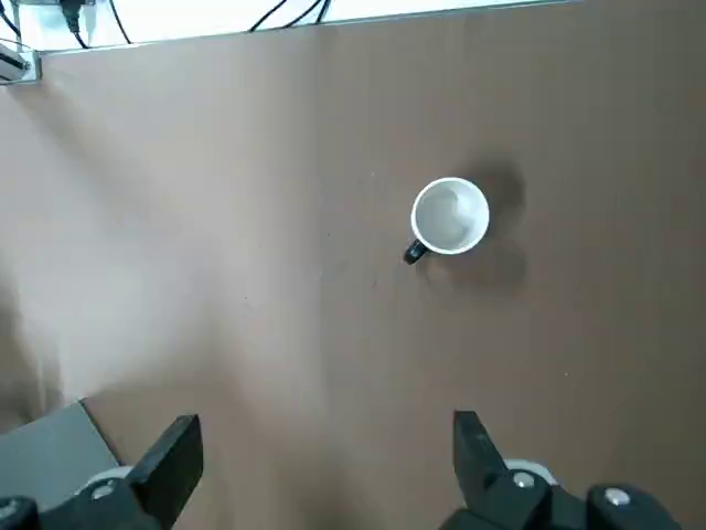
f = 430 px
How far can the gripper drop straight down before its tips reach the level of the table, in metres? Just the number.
0.469
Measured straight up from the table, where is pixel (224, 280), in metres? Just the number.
0.000
